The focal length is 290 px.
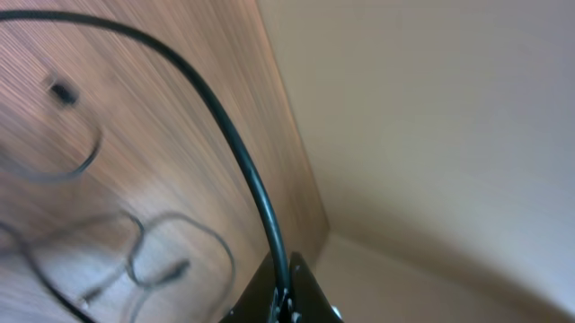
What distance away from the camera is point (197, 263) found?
549mm

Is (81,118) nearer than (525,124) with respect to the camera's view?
Yes

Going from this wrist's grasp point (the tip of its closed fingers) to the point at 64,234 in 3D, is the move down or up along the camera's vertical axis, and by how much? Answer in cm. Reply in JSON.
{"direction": "down", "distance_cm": 5.2}

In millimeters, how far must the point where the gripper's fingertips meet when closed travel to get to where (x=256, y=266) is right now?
682

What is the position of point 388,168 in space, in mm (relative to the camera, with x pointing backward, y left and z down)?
(-670, -231, 13)

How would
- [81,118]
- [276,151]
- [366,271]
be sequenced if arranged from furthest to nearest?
[366,271] → [276,151] → [81,118]

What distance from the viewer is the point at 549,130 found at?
423 mm

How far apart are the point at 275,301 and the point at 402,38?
450mm

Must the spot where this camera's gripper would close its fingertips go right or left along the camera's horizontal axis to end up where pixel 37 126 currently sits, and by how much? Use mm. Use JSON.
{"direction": "left", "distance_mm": 257}

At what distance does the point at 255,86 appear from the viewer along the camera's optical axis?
1.856 feet

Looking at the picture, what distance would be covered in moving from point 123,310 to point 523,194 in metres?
0.714

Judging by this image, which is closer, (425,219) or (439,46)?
(439,46)

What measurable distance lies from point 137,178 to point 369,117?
0.427 m

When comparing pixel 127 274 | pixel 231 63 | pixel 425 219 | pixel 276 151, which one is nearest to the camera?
pixel 127 274

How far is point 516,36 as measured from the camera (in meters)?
0.356

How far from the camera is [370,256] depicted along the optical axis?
40.96 inches

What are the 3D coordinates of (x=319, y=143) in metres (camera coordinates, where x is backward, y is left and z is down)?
(-0.733, -0.078, -0.048)

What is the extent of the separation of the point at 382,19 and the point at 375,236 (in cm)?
72.1

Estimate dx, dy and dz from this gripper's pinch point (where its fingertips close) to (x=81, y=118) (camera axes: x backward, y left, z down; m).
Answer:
(-0.233, 0.235, -0.083)

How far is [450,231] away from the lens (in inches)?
28.79

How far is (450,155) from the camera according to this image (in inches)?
21.68

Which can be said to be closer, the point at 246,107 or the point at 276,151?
the point at 246,107

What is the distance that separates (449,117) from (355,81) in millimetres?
172

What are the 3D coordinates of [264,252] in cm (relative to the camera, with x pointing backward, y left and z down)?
(-75.3, 6.1, 23.3)

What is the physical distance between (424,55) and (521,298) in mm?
798

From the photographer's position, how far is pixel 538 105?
0.405m

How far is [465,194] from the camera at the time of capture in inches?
23.92
